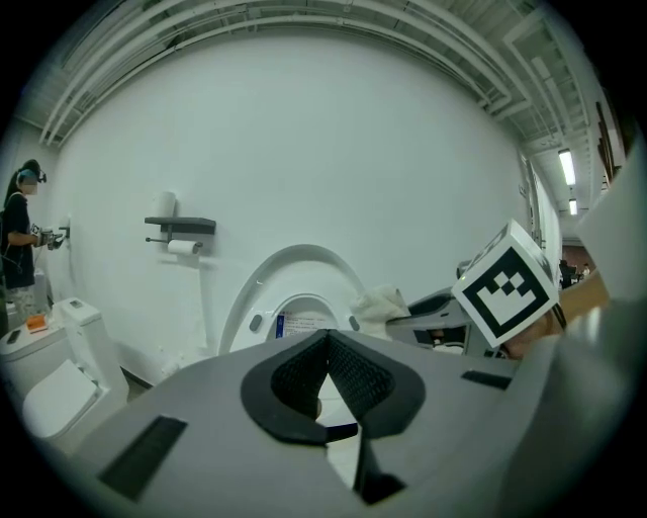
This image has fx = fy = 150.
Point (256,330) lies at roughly 30 centimeters from the camera.
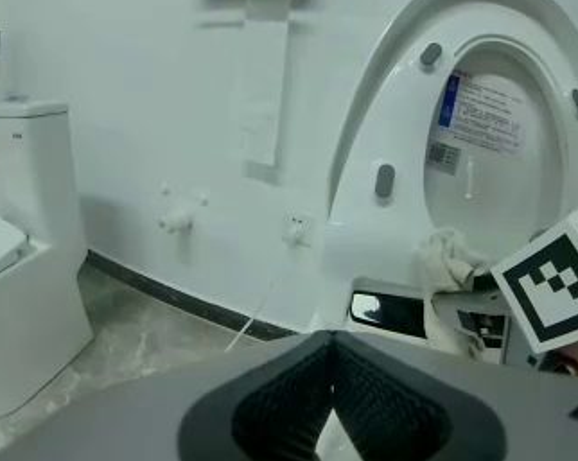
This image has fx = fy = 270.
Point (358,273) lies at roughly 32 centimeters from the camera.
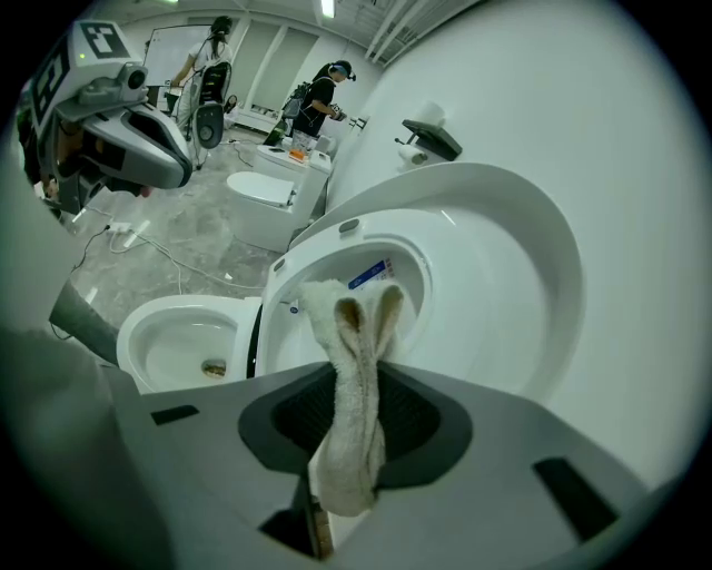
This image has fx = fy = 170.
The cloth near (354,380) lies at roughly 9 centimeters from the camera.
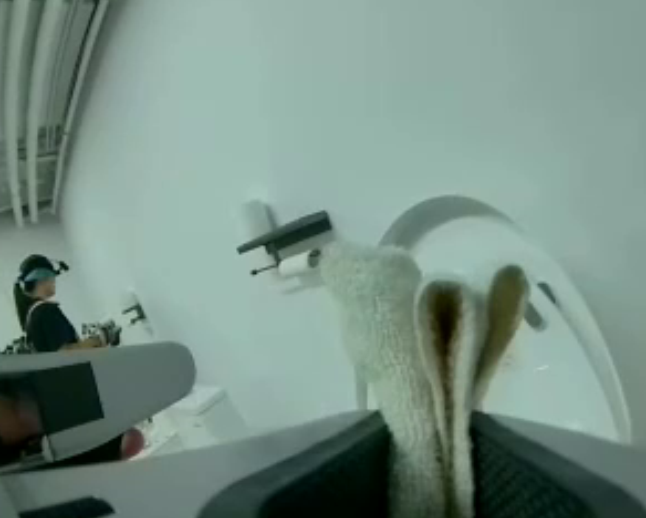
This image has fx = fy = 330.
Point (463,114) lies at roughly 53 centimeters from the camera.
